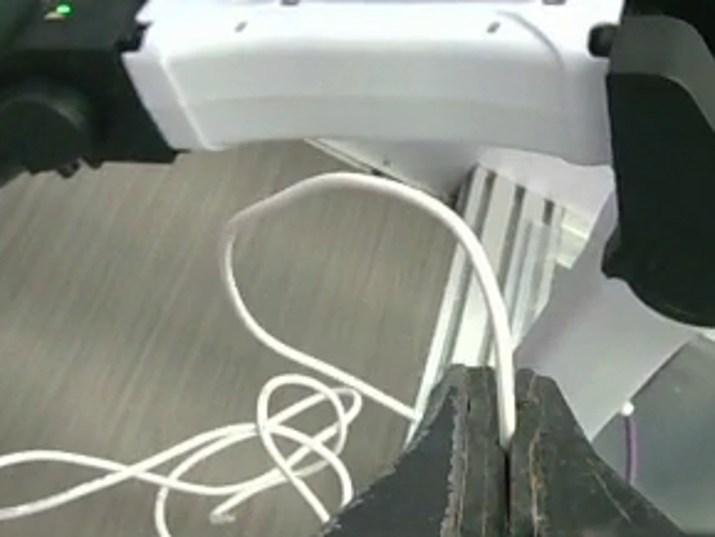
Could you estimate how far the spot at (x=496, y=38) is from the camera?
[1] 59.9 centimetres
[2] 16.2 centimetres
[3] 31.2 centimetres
[3] 31.2 centimetres
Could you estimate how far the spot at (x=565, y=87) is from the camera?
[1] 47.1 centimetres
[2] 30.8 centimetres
[2] 30.8 centimetres
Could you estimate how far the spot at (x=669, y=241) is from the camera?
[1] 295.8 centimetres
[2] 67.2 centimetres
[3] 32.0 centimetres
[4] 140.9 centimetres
[3] 32.0 centimetres
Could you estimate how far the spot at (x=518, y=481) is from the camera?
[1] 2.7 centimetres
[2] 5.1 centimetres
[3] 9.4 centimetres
[3] 9.4 centimetres
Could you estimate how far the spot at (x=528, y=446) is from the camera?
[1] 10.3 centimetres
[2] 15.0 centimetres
[1] 10.3 centimetres
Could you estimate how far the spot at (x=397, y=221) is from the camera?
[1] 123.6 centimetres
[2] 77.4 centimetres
[2] 77.4 centimetres
